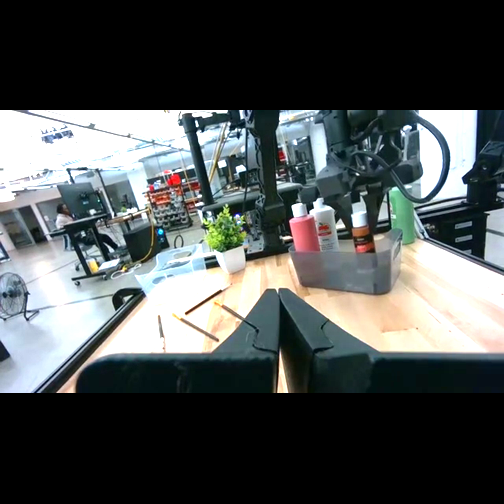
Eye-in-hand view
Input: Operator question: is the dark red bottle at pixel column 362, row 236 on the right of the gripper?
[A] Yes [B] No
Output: A
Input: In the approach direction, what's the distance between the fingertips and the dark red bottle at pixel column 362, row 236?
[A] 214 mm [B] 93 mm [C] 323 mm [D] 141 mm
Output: C
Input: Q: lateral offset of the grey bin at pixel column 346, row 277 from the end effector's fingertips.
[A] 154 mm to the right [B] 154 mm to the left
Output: A
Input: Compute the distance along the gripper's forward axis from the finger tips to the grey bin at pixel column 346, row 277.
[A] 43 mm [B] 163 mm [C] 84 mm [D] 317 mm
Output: D
